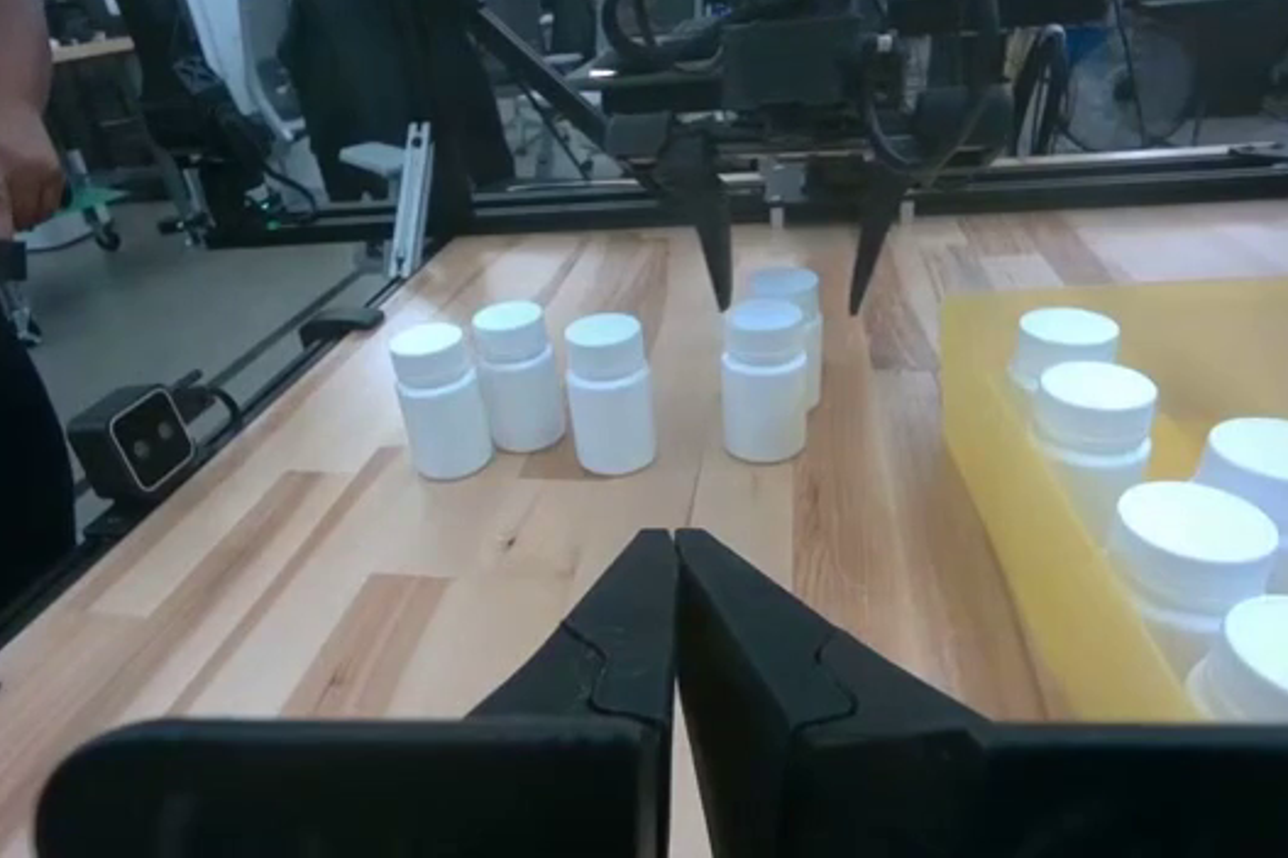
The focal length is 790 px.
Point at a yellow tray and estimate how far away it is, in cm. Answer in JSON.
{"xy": [1247, 345], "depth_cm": 35.1}
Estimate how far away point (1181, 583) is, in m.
0.202
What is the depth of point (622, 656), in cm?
6.9
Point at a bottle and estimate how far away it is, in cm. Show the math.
Location: (450, 451)
Edge pixels: (425, 326), (457, 477)
Apparent size = √((457 - 425)² + (477 - 326)²) = 154 px
Actual size ≈ 7.6 cm
Distance from the camera = focal length × actual size / apparent size = 790 × 7.6 / 154 = 39.0 cm
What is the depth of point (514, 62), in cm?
70.0
